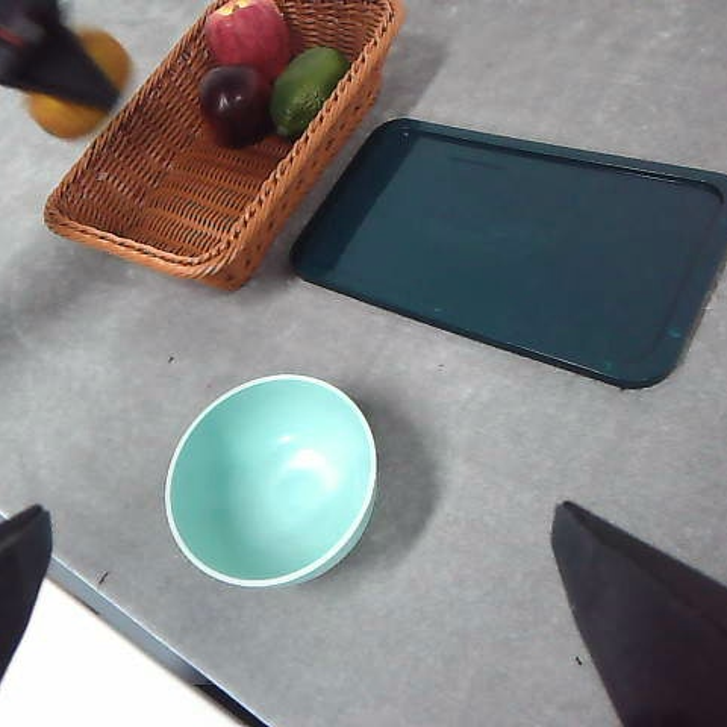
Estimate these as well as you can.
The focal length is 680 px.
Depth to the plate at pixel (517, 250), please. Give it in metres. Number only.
0.451
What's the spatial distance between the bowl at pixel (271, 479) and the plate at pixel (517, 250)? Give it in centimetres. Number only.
21.9
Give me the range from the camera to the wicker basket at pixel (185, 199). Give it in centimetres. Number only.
57.4
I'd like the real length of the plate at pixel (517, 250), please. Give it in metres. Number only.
0.268
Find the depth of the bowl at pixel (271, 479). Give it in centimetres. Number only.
42.0
